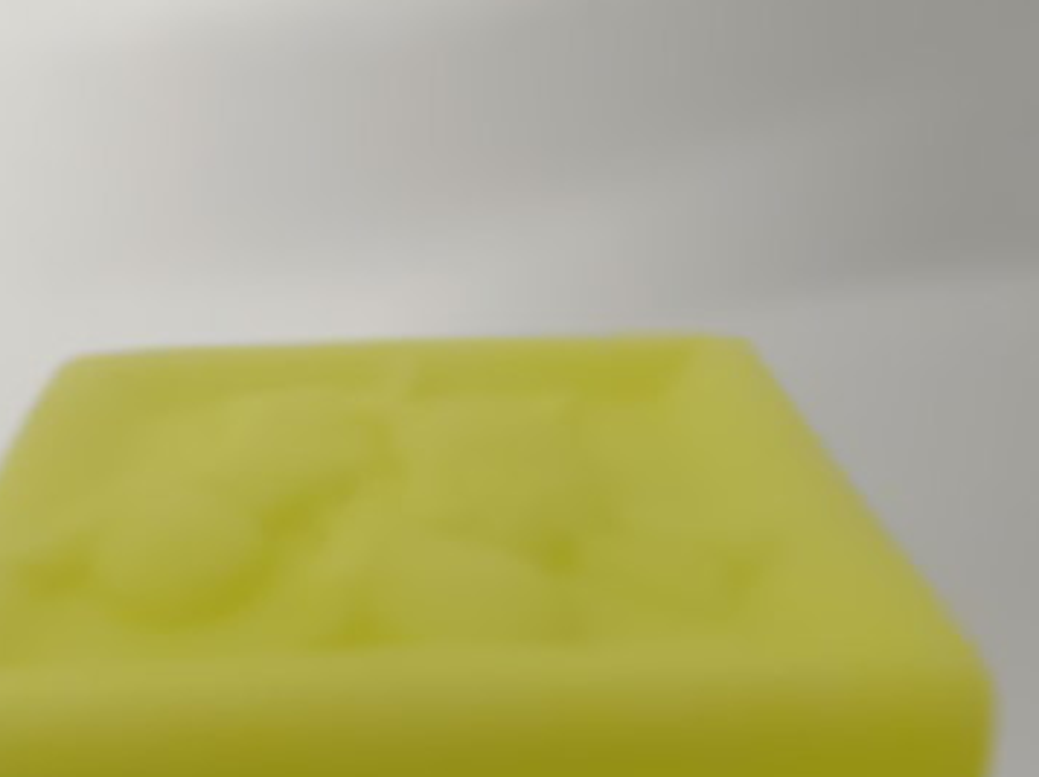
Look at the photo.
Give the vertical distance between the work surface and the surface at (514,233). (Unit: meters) 0.000 meters
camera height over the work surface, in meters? 0.246 meters
